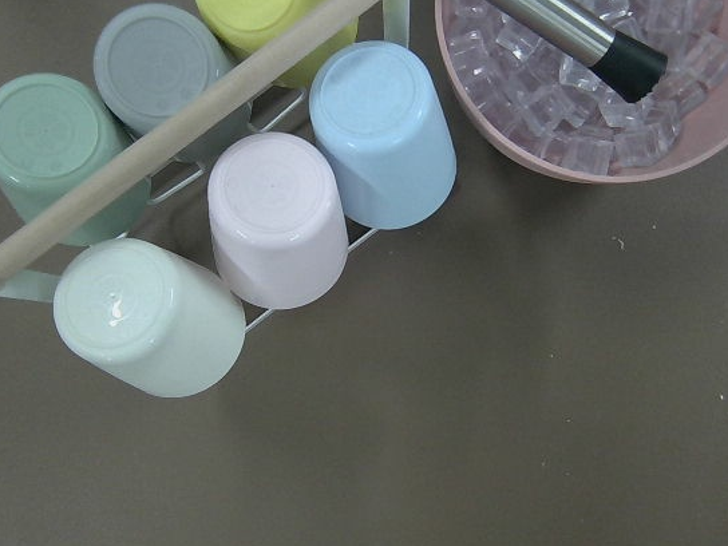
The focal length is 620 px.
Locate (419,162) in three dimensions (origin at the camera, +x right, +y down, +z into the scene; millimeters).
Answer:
(27, -54, 306)

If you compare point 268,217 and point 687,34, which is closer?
point 268,217

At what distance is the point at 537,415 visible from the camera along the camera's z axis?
0.418 m

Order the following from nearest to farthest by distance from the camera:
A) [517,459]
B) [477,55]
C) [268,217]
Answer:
[268,217], [477,55], [517,459]

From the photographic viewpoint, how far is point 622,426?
416 mm

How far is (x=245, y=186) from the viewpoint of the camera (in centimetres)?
28.6

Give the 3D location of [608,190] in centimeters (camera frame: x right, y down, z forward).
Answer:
(17.0, -5.7, 42.9)

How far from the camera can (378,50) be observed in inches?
11.55

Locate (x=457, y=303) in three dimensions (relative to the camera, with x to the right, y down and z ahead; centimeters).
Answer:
(6.4, 2.1, 42.6)

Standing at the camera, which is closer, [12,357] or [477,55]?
[477,55]

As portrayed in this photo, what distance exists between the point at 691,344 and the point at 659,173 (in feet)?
0.442

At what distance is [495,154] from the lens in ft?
1.419

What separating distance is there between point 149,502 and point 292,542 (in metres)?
0.100

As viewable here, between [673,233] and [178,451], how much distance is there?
370 millimetres

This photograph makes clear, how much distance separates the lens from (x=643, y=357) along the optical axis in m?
0.419

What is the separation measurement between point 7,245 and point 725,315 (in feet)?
1.412

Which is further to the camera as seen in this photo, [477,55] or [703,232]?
[703,232]

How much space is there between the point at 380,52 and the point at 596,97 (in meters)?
0.182

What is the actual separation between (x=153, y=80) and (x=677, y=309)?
358 millimetres

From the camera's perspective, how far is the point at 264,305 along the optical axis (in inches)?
13.47

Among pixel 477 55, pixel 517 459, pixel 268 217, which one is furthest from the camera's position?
pixel 517 459

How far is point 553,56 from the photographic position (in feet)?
1.323

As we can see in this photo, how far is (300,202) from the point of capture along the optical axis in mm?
286
